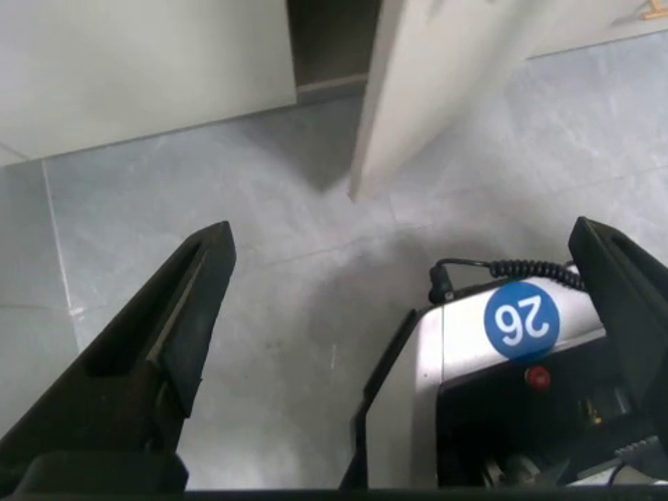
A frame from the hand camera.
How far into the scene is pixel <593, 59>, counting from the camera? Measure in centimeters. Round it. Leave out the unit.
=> 87
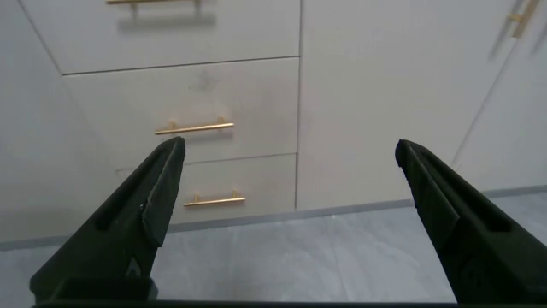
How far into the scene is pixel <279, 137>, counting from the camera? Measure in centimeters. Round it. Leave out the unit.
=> 61
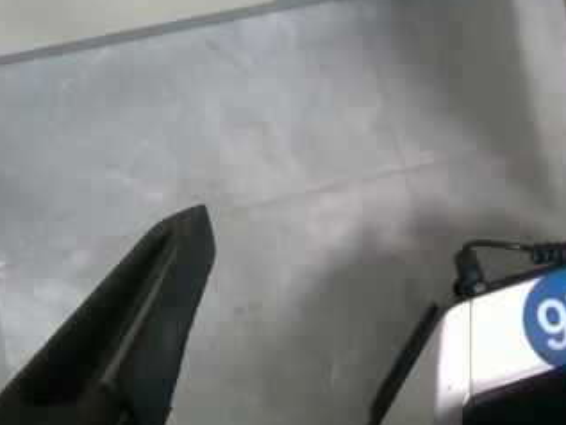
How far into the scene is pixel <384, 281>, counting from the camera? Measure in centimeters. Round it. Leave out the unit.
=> 77
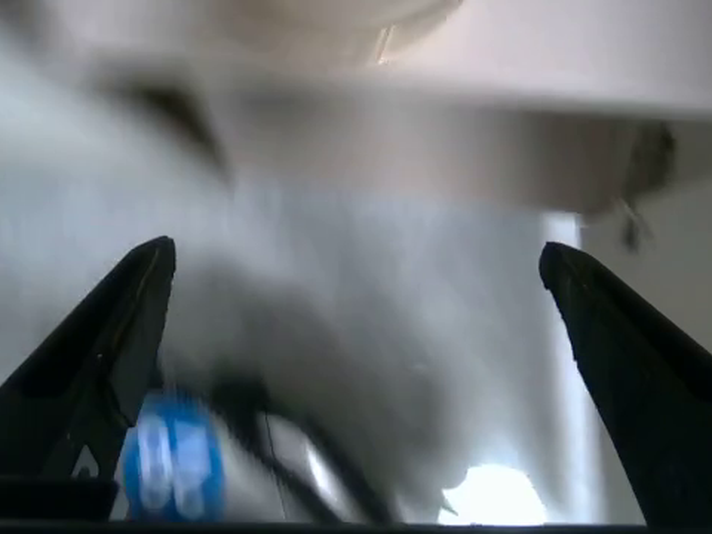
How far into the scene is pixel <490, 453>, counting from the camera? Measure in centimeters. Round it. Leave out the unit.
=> 64
